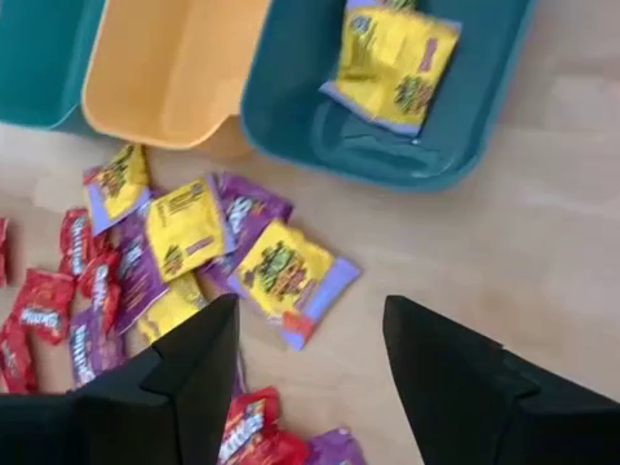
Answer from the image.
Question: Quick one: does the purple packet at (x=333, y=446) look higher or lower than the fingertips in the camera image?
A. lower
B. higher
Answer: A

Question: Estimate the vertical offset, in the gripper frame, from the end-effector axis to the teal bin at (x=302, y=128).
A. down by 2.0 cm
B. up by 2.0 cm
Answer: B

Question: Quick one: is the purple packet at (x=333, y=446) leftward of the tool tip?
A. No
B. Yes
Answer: A

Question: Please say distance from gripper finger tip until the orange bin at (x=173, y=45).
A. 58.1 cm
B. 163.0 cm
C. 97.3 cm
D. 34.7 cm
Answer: D

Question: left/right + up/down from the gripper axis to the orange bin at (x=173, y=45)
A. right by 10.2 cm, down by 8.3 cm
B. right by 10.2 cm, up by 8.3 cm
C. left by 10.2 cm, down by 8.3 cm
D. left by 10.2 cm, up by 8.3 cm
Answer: D

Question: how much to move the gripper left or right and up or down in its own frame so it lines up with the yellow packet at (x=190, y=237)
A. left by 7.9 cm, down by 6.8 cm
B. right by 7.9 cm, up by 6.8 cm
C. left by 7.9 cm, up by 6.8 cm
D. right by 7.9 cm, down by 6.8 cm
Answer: A

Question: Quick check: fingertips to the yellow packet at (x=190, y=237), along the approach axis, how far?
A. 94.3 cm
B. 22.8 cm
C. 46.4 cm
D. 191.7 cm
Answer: B

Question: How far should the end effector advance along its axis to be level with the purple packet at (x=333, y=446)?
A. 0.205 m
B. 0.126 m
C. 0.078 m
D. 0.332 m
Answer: B

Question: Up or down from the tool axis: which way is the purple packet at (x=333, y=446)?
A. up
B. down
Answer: B

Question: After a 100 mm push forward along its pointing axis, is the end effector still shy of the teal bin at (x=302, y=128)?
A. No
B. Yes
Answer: B

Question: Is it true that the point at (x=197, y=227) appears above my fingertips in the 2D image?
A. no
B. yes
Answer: B

